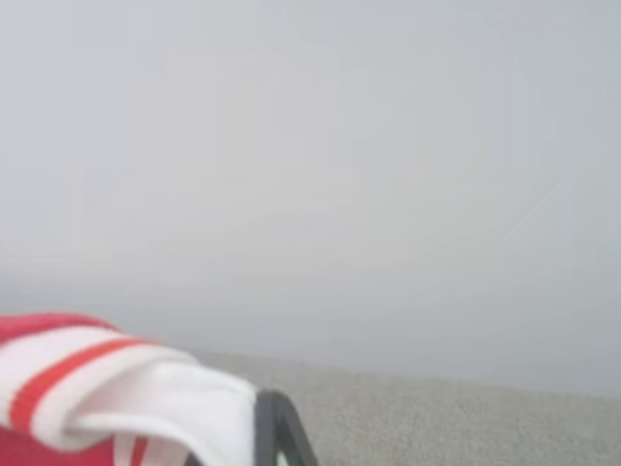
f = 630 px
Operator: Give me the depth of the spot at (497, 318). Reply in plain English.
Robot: In camera coordinates, the spot at (497, 318) has a depth of 19 inches.
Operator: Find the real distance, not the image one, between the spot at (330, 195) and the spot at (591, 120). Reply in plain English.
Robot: Going straight from the spot at (330, 195) to the spot at (591, 120) covers 7 inches.
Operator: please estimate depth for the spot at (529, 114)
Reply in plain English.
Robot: The distance between the lens and the spot at (529, 114) is 16 inches.
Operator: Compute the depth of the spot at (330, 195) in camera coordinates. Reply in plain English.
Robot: The camera sees the spot at (330, 195) at a depth of 18 inches.
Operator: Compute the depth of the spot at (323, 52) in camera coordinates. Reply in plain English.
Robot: The spot at (323, 52) lies at roughly 16 inches from the camera.
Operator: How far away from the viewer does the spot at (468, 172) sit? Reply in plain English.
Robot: The spot at (468, 172) is at a depth of 17 inches.
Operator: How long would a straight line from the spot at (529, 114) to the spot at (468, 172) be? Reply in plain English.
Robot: Measured in 3D, the distance from the spot at (529, 114) to the spot at (468, 172) is 2 inches.
